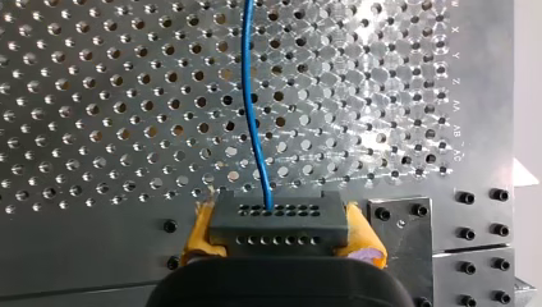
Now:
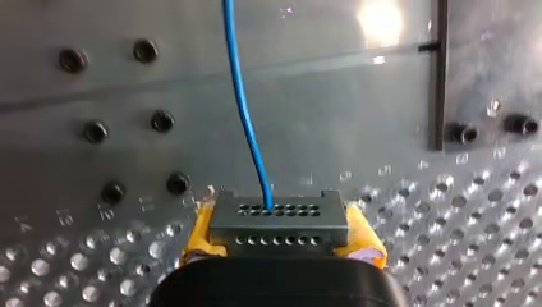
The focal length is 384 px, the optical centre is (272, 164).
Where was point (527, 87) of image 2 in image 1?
[423, 283]
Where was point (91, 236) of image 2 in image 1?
out of view
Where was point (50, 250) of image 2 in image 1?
out of view
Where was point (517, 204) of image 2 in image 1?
out of view
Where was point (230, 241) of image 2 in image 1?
moved
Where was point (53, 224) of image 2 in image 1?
out of view
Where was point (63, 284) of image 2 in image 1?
out of view
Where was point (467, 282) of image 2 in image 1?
out of view
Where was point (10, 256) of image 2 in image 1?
out of view
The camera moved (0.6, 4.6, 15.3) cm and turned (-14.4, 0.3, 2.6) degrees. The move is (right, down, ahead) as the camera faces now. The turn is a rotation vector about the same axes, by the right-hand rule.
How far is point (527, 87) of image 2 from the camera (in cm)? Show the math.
Match in image 1: (423, 283)
Lens distortion: small
Corrected for the turn = (423, 283) rotated by (14.4, -0.3, -2.6) degrees = (417, 176)
Parallax in x = 417 - 527 = -110 px
Pixels from centre = 417 - 272 = 145 px
Depth = (focal length * move right - pixels from centre * move ahead) / parallax = (384 * 0.6 - 145 * 15.3) / (-110) = (230.4 - 2218.5) / (-110) = -1988.1 / (-110) = 18.1 cm
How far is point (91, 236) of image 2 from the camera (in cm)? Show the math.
Match in image 1: out of view, so can't triangulate
Depth by eye ~ 19.4 cm
